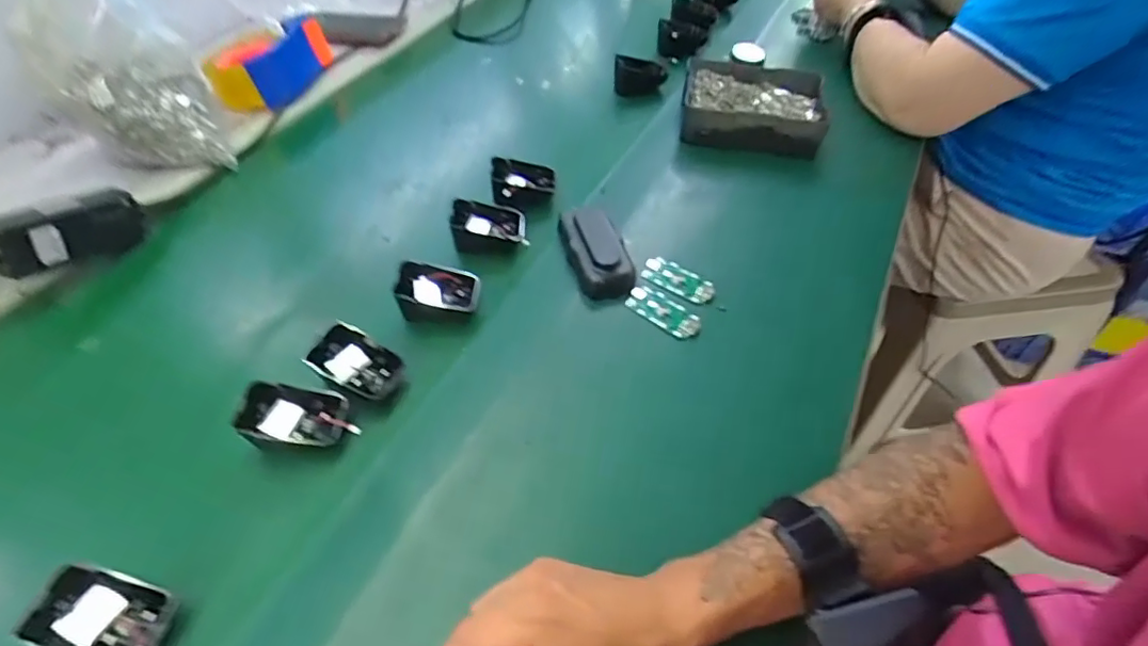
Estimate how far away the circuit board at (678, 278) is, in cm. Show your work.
Endpoints: (644, 264), (714, 298)
Real size: about 7.0 cm
Size in the image = sqrt((714 - 644)^2 + (298 - 264)^2) = 78 px
Focal length: about 590 px
Depth = focal length * real size / size in the image = 590 * 7.0 / 78 = 52.9 cm
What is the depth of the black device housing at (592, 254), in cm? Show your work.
Endpoints: (576, 208), (616, 298)
Real size: about 9.0 cm
Size in the image = sqrt((616 - 576)^2 + (298 - 208)^2) = 98 px
Depth = focal length * real size / size in the image = 590 * 9.0 / 98 = 54.2 cm
